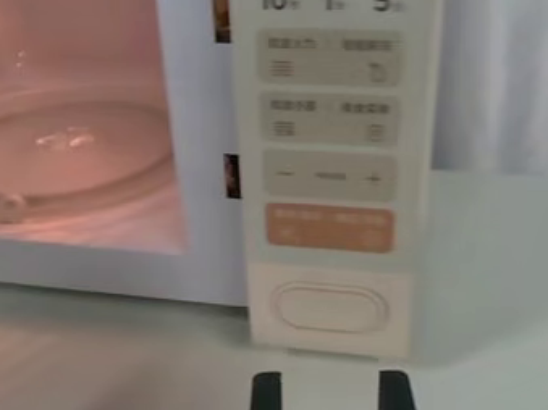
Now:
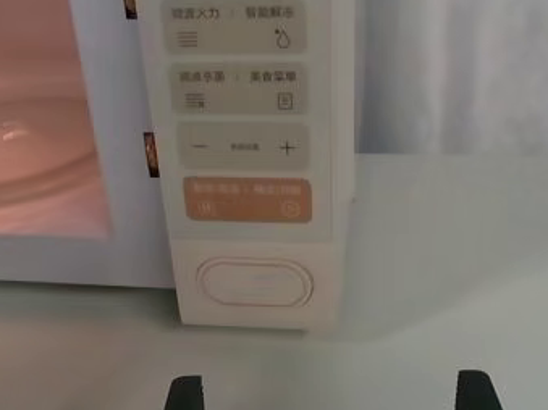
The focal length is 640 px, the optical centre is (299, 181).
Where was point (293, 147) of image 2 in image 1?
[379, 179]
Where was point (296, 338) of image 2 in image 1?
[364, 362]
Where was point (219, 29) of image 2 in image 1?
[313, 60]
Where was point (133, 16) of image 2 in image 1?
[225, 41]
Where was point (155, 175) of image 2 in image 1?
[235, 197]
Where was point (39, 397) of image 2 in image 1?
out of view
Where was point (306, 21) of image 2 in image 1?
[403, 56]
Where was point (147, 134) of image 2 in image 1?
[229, 156]
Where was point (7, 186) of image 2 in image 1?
[77, 195]
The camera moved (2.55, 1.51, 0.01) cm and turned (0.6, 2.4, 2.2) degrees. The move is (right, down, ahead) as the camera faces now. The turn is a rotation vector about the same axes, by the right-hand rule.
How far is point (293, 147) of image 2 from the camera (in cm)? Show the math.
In image 1: (379, 179)
Lens distortion: small
With the camera's turn undone = (379, 179) rotated by (-0.6, -2.4, -2.2) degrees = (352, 183)
Parallax in x = 352 - 293 = 59 px
Pixels from centre = 352 - 299 = 53 px
Depth = (focal length × move right - pixels from centre × move ahead) / parallax = (640 × 2.55 - 53 × 0.01) / 59 = (1632 - 0.53) / 59 = 1631.47 / 59 = 27.7 cm
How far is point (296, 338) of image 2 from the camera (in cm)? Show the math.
In image 1: (364, 362)
Lens distortion: small
With the camera's turn undone = (364, 362) rotated by (-0.6, -2.4, -2.2) degrees = (344, 366)
Parallax in x = 344 - 296 = 48 px
Pixels from centre = 344 - 299 = 45 px
Depth = (focal length × move right - pixels from centre × move ahead) / parallax = (640 × 2.55 - 45 × 0.01) / 48 = (1632 - 0.45) / 48 = 1631.55 / 48 = 34.0 cm
